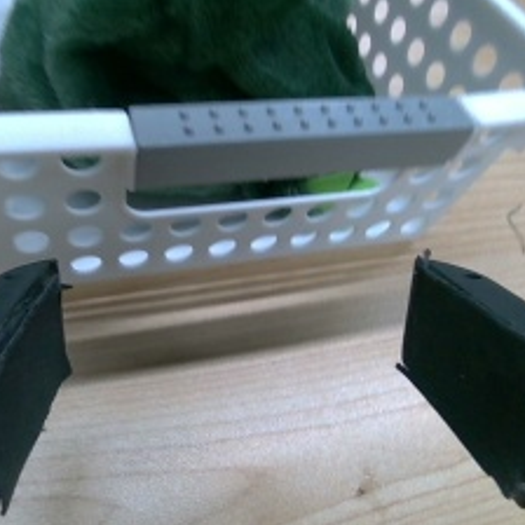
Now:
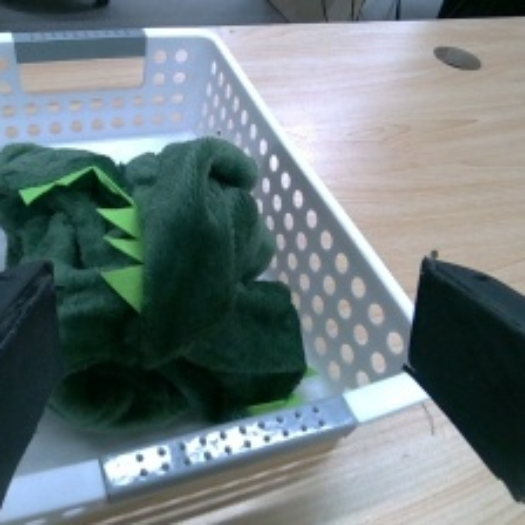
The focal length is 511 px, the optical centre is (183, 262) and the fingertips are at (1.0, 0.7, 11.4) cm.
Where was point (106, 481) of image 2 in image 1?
[136, 134]
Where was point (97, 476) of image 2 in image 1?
[124, 127]
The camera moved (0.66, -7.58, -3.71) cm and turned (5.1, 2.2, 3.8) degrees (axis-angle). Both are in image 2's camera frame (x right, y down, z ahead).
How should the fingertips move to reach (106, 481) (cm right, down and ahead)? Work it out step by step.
Same point in image 1: (136, 134)
Lens distortion: small
Corrected for the turn = (136, 134) rotated by (-5.1, -2.2, -3.8) degrees = (110, 185)
Disparity in y = 185 − 481 = -296 px
Pixels from centre = 185 − 262 = -77 px
Depth = (focal length × move down − pixels from centre × move ahead) ÷ disparity = (511 × (-7.58) − (-77) × (-3.71)) ÷ (-296) = (-3873.38 − 285.67) ÷ (-296) = -4159.05 ÷ (-296) = 14.1 cm
Right of the camera = (x − centre x) × depth ÷ focal length = (106 − 183) × 14.1 ÷ 511 = -2.1 cm
Down from the camera = (y − centre y) × depth ÷ focal length = (481 − 262) × 14.1 ÷ 511 = 6.0 cm
Offset = (right, down, depth) − fingertips = (-2.1, 6.0, 14.1) − (1.0, 0.7, 11.4) = (-3.1, 5.3, 2.7) cm
Is that point where the fingertips would close? no
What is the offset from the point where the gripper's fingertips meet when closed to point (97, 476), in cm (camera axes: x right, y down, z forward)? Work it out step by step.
Same point in image 1: (124, 127)
Lens distortion: small
Corrected for the turn = (124, 127) rotated by (-5.1, -2.2, -3.8) degrees = (98, 179)
Disparity in y = 179 − 476 = -297 px
Pixels from centre = 179 − 262 = -83 px
Depth = (focal length × move down − pixels from centre × move ahead) ÷ disparity = (511 × (-7.58) − (-83) × (-3.71)) ÷ (-297) = (-3873.38 − 307.93) ÷ (-297) = -4181.31 ÷ (-297) = 14.1 cm
Right of the camera = (x − centre x) × depth ÷ focal length = (97 − 183) × 14.1 ÷ 511 = -2.4 cm
Down from the camera = (y − centre y) × depth ÷ focal length = (476 − 262) × 14.1 ÷ 511 = 5.9 cm
Offset = (right, down, depth) − fingertips = (-2.4, 5.9, 14.1) − (1.0, 0.7, 11.4) = (-3.4, 5.2, 2.7) cm
Is that point where the fingertips would close? no
